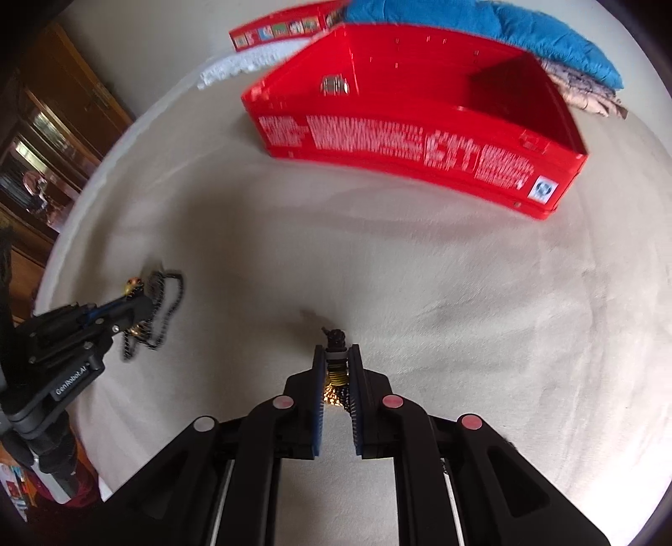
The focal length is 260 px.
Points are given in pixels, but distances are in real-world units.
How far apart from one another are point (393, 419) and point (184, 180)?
28.9 cm

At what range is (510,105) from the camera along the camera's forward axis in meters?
0.186

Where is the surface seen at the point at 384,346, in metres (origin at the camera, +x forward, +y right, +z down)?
(0.135, 0.026, 0.032)

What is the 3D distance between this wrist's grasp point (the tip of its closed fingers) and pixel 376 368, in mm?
22

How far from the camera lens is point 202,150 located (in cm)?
24.6

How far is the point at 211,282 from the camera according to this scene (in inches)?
6.79

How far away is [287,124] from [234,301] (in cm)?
13.3

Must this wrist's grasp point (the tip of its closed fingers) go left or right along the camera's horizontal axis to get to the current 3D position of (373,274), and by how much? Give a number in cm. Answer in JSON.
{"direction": "right", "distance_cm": 2.1}

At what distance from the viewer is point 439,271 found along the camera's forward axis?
0.468 feet

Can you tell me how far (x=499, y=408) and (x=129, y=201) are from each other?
436 millimetres

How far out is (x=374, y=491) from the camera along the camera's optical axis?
0.107 m

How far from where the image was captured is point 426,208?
0.522 feet

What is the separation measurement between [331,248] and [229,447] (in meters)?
0.127

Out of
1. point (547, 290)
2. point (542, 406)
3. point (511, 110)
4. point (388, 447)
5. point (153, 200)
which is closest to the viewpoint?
point (388, 447)

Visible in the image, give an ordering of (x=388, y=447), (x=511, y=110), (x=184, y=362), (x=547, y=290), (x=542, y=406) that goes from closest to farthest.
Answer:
(x=388, y=447) < (x=542, y=406) < (x=547, y=290) < (x=184, y=362) < (x=511, y=110)

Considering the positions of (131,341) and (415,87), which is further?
(415,87)

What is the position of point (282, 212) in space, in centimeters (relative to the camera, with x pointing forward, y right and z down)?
(18.1, -3.9, -5.4)

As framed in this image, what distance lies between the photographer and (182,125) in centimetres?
30.0

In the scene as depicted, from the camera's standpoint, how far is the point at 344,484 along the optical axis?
0.111m

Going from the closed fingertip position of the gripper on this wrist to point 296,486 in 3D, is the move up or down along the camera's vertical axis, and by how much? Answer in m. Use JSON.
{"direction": "down", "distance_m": 0.078}

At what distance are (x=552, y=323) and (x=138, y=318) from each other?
11.01 inches

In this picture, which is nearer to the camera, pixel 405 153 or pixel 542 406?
pixel 542 406

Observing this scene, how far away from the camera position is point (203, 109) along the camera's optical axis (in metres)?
0.303

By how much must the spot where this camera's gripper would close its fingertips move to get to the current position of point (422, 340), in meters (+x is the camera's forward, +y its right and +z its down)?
(0.002, 0.046, -0.007)

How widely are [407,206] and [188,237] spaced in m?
0.179

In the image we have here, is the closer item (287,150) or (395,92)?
(287,150)

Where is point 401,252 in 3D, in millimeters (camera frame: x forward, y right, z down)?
(152, 40, -20)
